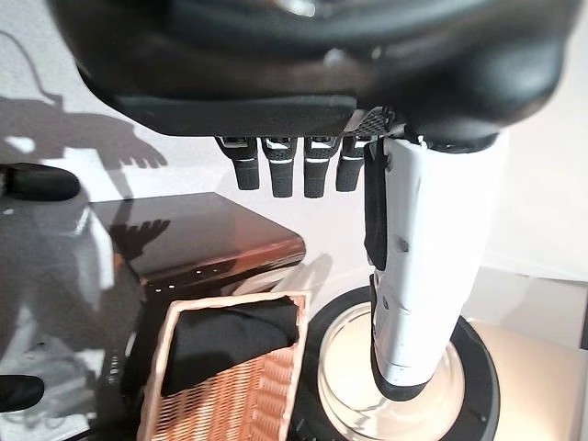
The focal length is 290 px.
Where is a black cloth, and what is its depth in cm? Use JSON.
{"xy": [215, 339], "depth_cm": 38.3}
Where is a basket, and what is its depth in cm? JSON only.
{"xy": [243, 403], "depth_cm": 46.6}
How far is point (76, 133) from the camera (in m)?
0.551
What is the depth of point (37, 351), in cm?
54.4
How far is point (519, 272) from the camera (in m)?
1.595
